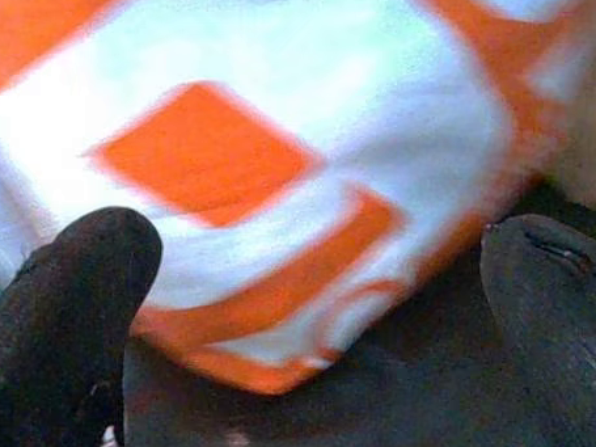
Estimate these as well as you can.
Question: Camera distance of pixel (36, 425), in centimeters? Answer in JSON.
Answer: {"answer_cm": 6.2}

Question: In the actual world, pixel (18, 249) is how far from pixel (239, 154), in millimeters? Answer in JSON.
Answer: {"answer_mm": 184}

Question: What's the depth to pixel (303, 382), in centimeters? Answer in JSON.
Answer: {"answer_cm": 30.1}

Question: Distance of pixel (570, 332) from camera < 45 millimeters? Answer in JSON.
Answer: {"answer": false}

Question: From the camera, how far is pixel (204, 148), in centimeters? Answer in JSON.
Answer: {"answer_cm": 17.4}

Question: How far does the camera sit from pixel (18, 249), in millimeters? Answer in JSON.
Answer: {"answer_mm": 295}

